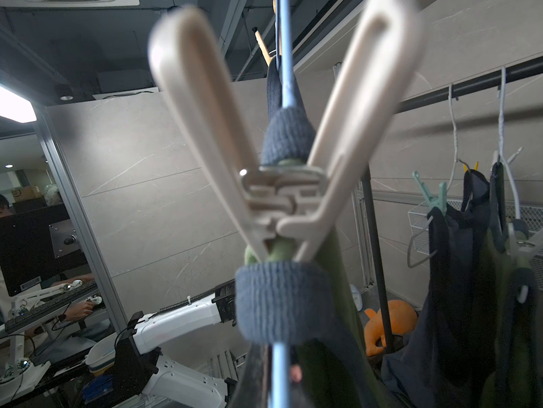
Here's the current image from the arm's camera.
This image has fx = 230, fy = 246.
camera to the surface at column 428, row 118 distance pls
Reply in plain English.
The depth of the surface at column 428, row 118 is 682 millimetres.

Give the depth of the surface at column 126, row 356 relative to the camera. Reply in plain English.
Relative to the camera, the surface at column 126, row 356 sits at a depth of 490 millimetres.

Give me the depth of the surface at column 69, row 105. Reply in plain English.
The surface at column 69, row 105 sits 644 millimetres from the camera.

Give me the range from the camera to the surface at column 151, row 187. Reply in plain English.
From the lens, the surface at column 151, row 187 is about 742 millimetres away.

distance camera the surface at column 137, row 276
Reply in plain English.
The surface at column 137, row 276 lies at roughly 750 millimetres from the camera.

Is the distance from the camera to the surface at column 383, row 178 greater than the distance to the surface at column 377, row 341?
yes

